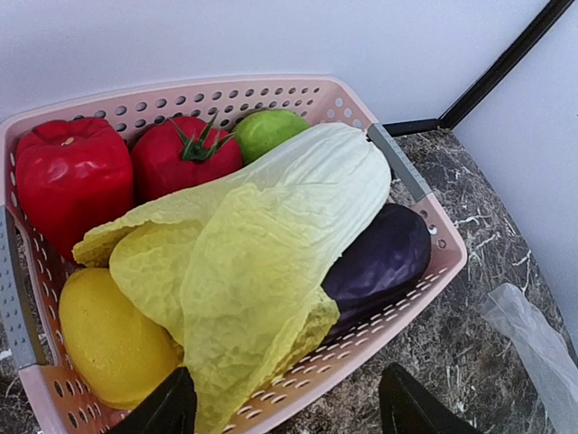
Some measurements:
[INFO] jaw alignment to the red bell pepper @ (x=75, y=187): 4.1 inches to the left and 1.9 inches up
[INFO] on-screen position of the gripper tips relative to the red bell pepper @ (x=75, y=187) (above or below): below
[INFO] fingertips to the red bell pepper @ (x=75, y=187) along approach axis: 2.4 inches
